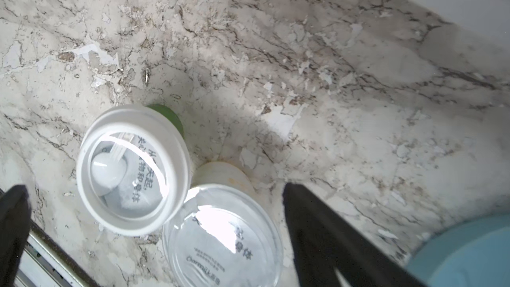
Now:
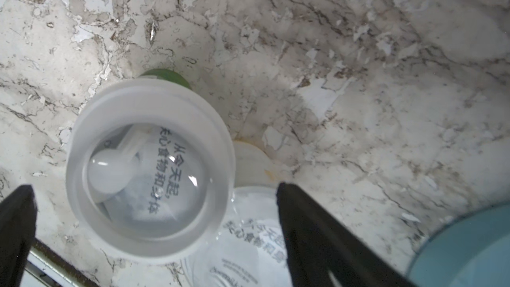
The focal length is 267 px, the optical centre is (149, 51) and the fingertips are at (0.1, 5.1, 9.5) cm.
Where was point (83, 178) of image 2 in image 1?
[89, 174]
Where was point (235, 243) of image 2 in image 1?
[204, 235]
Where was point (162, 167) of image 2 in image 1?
[142, 168]
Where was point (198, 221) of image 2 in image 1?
[162, 204]
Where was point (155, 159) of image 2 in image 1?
[137, 162]
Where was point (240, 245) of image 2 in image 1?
[209, 238]
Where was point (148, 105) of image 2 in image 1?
[128, 120]
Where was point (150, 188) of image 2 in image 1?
[134, 184]
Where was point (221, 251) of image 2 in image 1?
[194, 242]
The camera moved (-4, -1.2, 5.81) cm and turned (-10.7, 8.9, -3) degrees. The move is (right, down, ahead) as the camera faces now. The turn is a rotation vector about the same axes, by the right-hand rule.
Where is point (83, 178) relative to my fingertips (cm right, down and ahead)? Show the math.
Match in image 1: (89, 174)
Lens distortion: small
Corrected for the turn = (89, 174) rotated by (10.7, -8.9, 3) degrees = (44, 118)
Parallax in y = 118 - 178 = -60 px
Pixels from centre = 118 - 51 = 67 px
Depth = (focal length × move down - pixels from centre × move ahead) / parallax = (267 × (-1.2) - 67 × 5.81) / (-60) = (-320.4 - 389.27) / (-60) = -709.67 / (-60) = 11.8 cm
Right of the camera ≈ -2.9 cm
Down from the camera ≈ 5.2 cm
Offset = (right, down, depth) - fingertips = (-2.9, 5.2, 11.8) - (0.1, 5.1, 9.5) = (-3.0, 0.1, 2.3) cm
Between the fingers? no
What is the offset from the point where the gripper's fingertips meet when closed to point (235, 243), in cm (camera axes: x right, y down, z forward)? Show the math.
Match in image 1: (204, 235)
Lens distortion: small
Corrected for the turn = (204, 235) rotated by (10.7, -8.9, 3) degrees = (151, 168)
Parallax in x = 151 - 235 = -84 px
Pixels from centre = 151 - 149 = 2 px
Depth = (focal length × move right - pixels from centre × move ahead) / parallax = (267 × (-4) - 2 × 5.81) / (-84) = (-1068 - 11.62) / (-84) = -1079.62 / (-84) = 12.9 cm
Right of the camera ≈ 4.1 cm
Down from the camera ≈ 8.7 cm
Offset = (right, down, depth) - fingertips = (4.1, 8.7, 12.9) - (0.1, 5.1, 9.5) = (4.0, 3.6, 3.4) cm
Between the fingers? no
